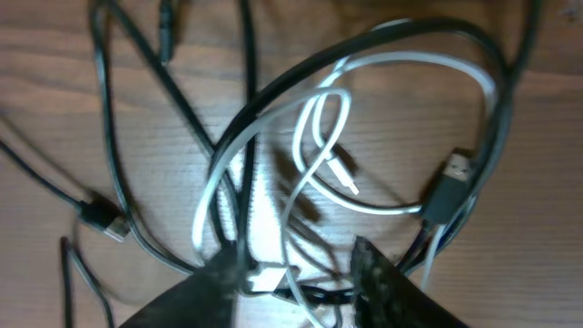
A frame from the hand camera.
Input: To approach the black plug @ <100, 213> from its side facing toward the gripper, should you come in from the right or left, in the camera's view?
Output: right
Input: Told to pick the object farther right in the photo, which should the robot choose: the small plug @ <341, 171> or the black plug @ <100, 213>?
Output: the small plug
